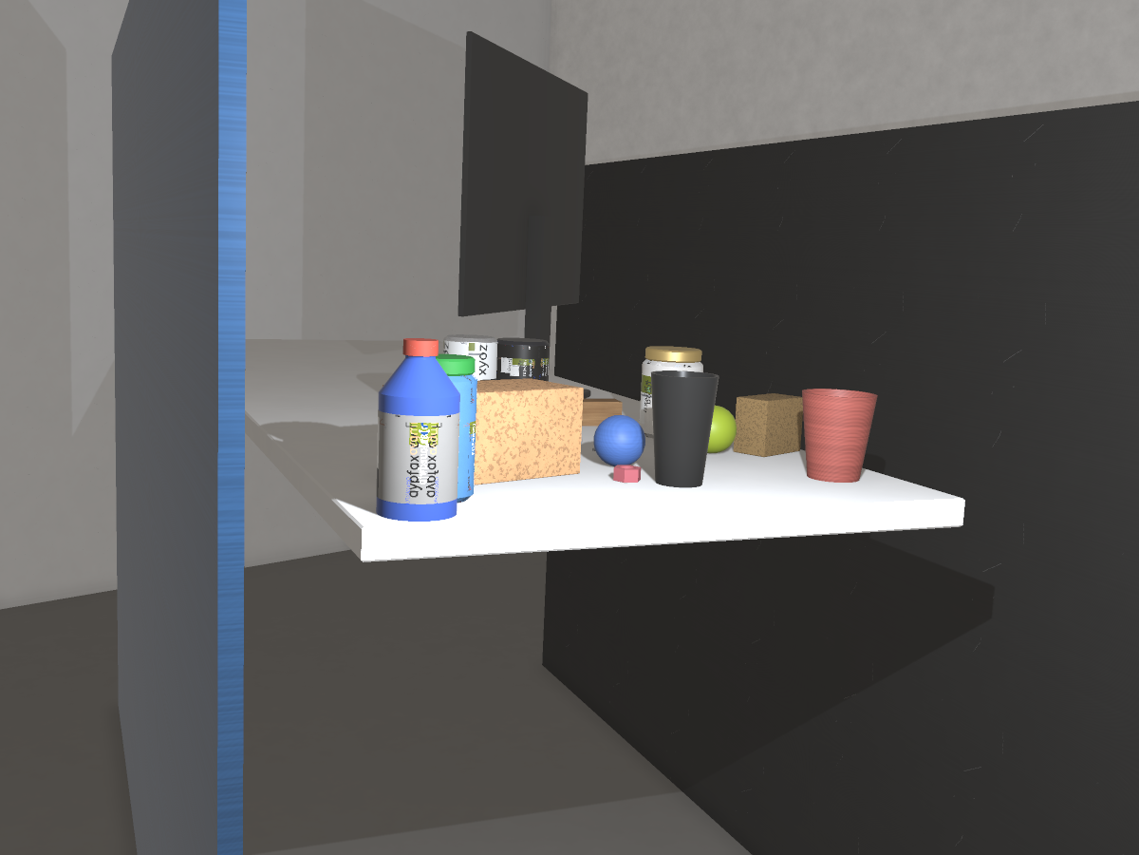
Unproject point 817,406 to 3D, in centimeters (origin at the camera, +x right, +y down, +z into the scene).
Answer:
(26.2, -2.3, 128.8)

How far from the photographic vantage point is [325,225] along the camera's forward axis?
13.263ft

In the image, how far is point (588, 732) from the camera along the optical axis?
275.6 centimetres

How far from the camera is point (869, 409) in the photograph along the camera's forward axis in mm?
1288

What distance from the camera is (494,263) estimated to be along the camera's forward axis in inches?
66.89

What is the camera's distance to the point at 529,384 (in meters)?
1.280

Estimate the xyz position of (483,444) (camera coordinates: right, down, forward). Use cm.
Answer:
(-8.4, 1.6, 119.8)

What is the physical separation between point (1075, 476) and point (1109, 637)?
0.197 meters

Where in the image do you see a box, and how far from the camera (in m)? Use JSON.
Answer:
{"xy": [768, 425], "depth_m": 1.438}

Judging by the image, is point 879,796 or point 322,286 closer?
point 879,796

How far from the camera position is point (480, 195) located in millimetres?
1625

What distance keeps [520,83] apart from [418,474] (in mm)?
899

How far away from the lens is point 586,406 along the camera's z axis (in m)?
1.628

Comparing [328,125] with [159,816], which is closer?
[159,816]

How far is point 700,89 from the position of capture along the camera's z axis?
4.146 meters

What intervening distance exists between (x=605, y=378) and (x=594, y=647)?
2.081ft

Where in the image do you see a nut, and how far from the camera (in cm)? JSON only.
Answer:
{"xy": [626, 473], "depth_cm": 124.3}

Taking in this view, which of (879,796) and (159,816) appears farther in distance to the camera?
(879,796)

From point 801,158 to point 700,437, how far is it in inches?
38.34
